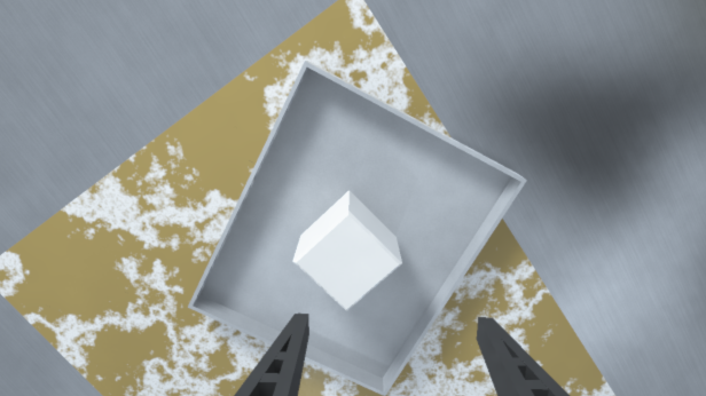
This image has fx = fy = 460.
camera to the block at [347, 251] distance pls That's 25.1 cm.
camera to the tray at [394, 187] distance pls That's 28.6 cm.
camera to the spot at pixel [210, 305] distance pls That's 30.3 cm.
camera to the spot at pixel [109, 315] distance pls That's 31.5 cm.
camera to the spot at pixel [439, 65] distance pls That's 27.0 cm.
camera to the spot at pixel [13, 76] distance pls That's 27.2 cm.
